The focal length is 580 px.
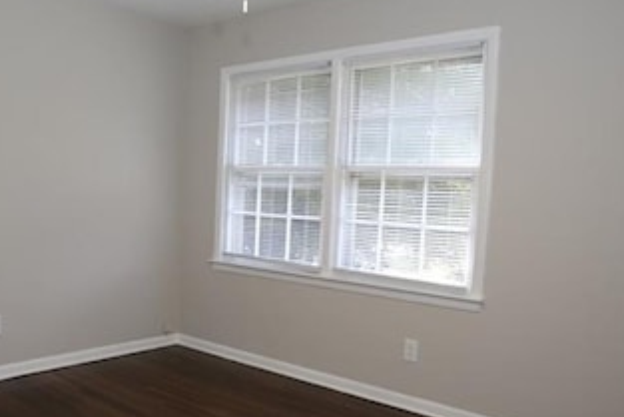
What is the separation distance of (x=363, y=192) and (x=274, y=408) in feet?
4.86

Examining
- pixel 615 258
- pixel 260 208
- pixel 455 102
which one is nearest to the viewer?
pixel 615 258

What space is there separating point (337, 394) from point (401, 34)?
2271 mm

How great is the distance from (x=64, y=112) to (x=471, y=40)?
8.61 ft

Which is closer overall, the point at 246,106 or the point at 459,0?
the point at 459,0

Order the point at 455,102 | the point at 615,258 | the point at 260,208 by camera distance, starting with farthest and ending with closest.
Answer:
1. the point at 260,208
2. the point at 455,102
3. the point at 615,258

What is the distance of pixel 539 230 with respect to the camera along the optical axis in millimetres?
3149

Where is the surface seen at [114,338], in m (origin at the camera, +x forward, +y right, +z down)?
(4.23, -1.50, 0.98)

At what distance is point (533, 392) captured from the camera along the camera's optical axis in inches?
123

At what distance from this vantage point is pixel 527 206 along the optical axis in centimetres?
319

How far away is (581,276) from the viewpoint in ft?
9.91

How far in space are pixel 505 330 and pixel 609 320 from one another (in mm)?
499

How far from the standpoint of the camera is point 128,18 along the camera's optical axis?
4.25 m

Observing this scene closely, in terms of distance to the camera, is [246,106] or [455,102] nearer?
[455,102]

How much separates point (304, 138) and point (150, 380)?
6.43 ft

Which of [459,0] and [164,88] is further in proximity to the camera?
[164,88]

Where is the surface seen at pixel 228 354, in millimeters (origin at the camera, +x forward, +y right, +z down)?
(4360, -652, 1121)

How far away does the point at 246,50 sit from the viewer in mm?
4365

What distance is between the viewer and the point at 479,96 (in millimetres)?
3399

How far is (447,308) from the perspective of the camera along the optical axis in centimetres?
340

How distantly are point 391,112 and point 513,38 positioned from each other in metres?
0.80

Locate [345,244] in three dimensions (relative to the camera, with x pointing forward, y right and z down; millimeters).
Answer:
(3912, 214, 247)

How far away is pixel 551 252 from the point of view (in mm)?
3109
